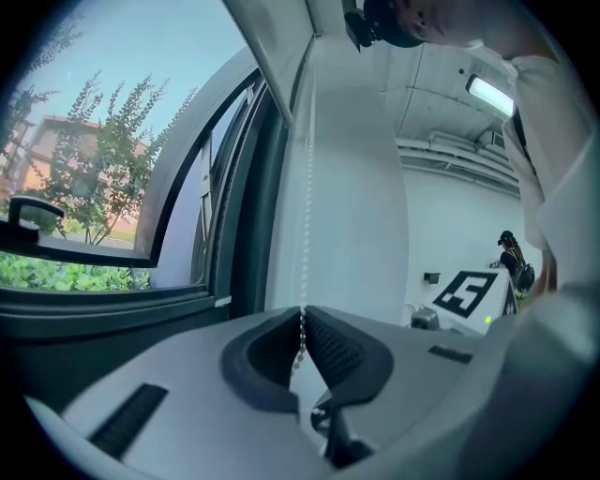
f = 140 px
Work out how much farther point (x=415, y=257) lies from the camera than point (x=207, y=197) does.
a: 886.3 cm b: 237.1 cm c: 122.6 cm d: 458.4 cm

c: 122.6 cm

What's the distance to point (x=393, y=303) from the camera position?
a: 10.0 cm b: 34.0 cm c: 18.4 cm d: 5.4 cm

c: 18.4 cm

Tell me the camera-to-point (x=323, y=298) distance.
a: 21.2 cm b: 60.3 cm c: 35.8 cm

a: 21.2 cm

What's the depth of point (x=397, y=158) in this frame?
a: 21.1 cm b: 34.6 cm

a: 21.1 cm

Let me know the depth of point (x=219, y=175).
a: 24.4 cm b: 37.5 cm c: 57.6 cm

a: 24.4 cm

